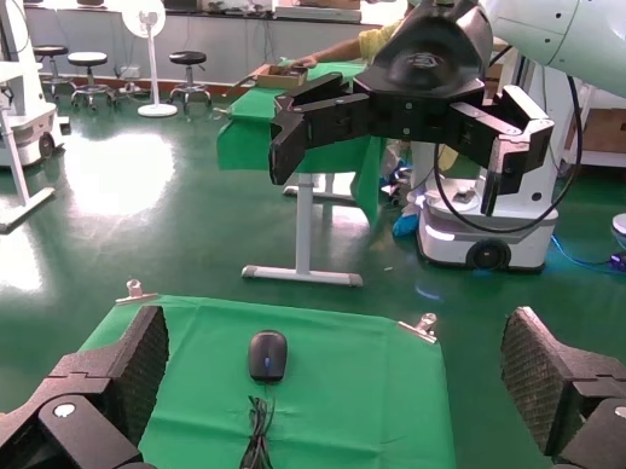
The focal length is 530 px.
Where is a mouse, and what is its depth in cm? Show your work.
Pixel: (268, 355)
Opposite edges: (248, 356), (287, 356)
Apparent size = 287 - 248 = 39 px
True size ~ 6.3 cm
Depth = focal length * true size / apparent size = 530 * 6.3 / 39 = 85.6 cm
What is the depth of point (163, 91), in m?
4.30
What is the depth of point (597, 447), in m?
0.09
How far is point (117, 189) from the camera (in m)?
2.97
